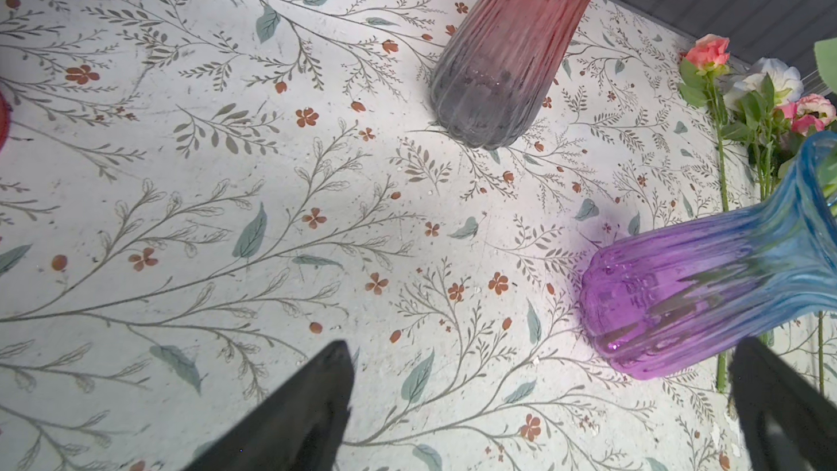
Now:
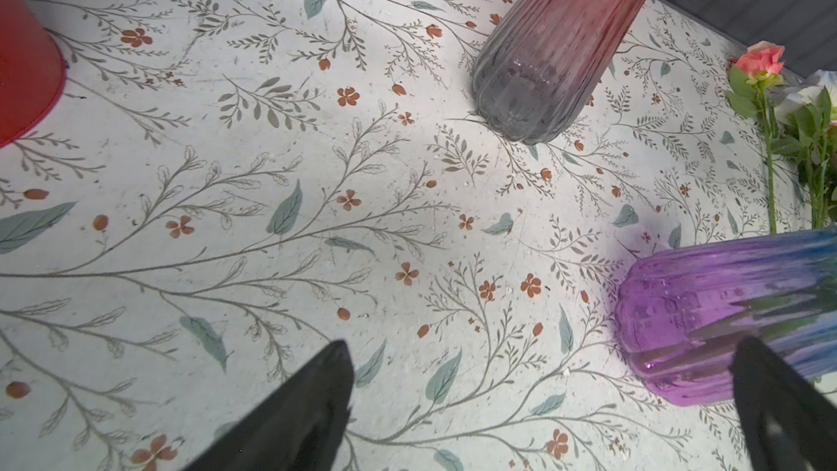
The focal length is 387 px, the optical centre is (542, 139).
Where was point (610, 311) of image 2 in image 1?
[575, 299]
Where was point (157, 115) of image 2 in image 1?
[110, 151]
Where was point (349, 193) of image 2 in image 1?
[314, 212]
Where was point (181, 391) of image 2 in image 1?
[157, 418]
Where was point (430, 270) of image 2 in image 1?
[399, 278]
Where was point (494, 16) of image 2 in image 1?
[450, 27]
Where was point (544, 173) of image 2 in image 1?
[506, 175]
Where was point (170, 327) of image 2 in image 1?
[141, 358]
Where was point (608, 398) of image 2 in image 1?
[576, 380]
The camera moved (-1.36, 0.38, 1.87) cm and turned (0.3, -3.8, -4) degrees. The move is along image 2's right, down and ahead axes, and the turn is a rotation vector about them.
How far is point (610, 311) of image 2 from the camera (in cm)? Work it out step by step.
Match in image 1: (575, 299)
Lens distortion: small, but non-square pixels can throw off triangulation
Depth ≈ 32.1 cm
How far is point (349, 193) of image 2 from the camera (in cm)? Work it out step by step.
Match in image 1: (314, 212)
Lens distortion: small
Without the rotation = (314, 212) rotated by (-0.3, 3.8, 4) degrees = (343, 197)
Parallax in x = 343 - 349 = -6 px, too small to triangulate
Depth ≈ 27.0 cm
